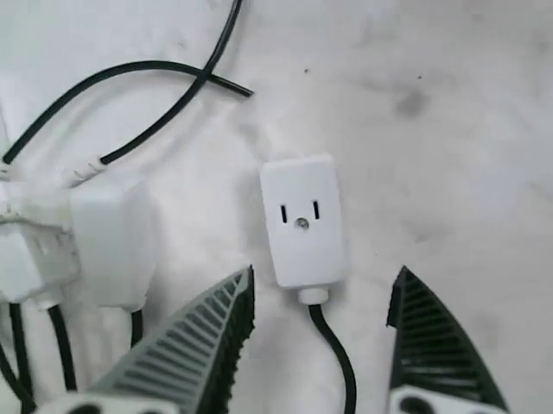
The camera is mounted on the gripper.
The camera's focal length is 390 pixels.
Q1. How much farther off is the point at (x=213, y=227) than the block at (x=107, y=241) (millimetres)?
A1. 28

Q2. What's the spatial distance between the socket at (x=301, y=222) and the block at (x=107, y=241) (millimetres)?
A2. 72

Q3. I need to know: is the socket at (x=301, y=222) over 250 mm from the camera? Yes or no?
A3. no

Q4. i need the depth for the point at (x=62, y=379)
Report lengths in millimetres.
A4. 191

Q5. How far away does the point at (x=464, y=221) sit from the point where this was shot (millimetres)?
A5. 153

